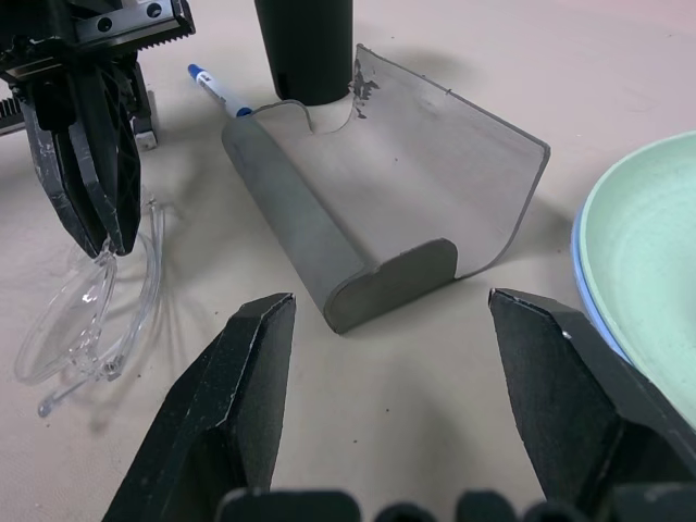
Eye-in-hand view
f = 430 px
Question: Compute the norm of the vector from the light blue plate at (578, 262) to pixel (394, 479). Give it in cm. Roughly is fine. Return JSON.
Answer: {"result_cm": 9}

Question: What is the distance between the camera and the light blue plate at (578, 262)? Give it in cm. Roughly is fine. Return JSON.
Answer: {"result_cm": 14}

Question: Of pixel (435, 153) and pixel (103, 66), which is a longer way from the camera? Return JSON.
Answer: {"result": "pixel (435, 153)"}

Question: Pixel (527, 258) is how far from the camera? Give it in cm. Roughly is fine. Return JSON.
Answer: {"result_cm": 18}

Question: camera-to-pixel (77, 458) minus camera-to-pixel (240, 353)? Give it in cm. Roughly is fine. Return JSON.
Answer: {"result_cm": 6}

